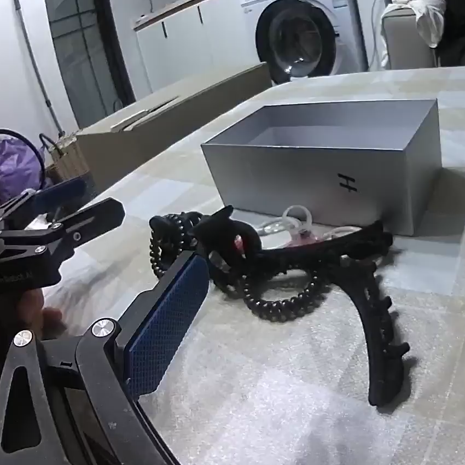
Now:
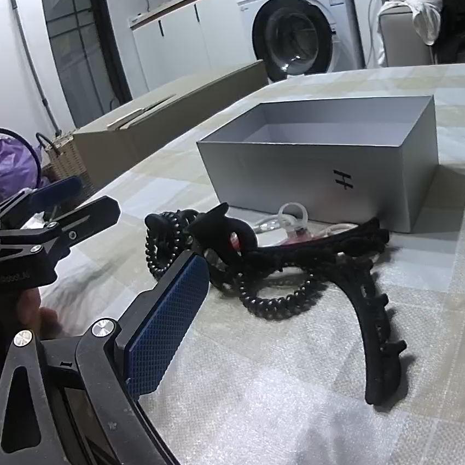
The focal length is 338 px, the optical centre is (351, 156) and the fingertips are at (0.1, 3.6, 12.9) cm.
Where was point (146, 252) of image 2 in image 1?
[151, 254]
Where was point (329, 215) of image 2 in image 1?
[333, 218]
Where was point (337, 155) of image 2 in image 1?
[341, 158]
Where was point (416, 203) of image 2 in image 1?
[420, 206]
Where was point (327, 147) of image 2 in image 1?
[332, 150]
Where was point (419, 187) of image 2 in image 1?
[423, 190]
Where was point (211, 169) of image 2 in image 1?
[216, 171]
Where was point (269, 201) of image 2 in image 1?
[274, 203]
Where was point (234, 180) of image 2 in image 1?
[239, 183]
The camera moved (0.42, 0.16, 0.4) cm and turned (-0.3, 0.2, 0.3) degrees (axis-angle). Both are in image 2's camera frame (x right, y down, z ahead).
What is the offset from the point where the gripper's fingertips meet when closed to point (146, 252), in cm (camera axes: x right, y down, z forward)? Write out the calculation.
In image 1: (151, 254)
Lens distortion: too large to triangulate
Depth ≈ 22.3 cm
Right of the camera ≈ -16.1 cm
Down from the camera ≈ 7.6 cm
Offset = (right, down, depth) - fingertips = (-16.1, 7.6, 22.3) - (0.1, 3.6, 12.9) = (-16.2, 4.0, 9.4) cm
Is that point where the fingertips would close? no
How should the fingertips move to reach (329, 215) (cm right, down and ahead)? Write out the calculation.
In image 1: (333, 218)
Lens distortion: small
Corrected for the turn = (333, 218) rotated by (0.3, -0.2, -0.3) degrees = (332, 216)
Shift in x = 332 - 329 = 3 px, too small to triangulate
Depth ≈ 24.7 cm
Right of the camera = (x - centre x) × depth / focal length = (329 - 351) × 24.7 / 338 = -1.6 cm
Down from the camera = (y - centre y) × depth / focal length = (215 - 156) × 24.7 / 338 = 4.3 cm
Offset = (right, down, depth) - fingertips = (-1.6, 4.3, 24.7) - (0.1, 3.6, 12.9) = (-1.7, 0.7, 11.8) cm
Is that point where the fingertips would close? no
